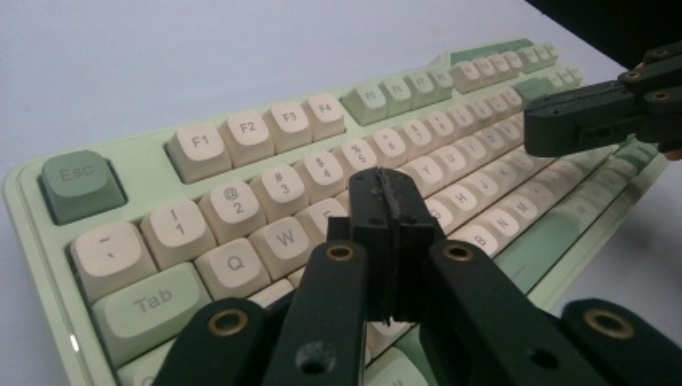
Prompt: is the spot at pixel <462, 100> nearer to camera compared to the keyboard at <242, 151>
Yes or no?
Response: no

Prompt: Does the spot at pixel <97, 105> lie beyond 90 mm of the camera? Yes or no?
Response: yes

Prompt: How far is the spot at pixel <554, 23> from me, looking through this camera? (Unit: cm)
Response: 46.2 cm

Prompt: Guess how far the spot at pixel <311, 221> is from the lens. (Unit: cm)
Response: 12.4 cm

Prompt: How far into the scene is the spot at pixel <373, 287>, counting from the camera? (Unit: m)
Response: 0.079 m

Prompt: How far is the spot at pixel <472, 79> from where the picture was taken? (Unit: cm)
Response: 21.4 cm

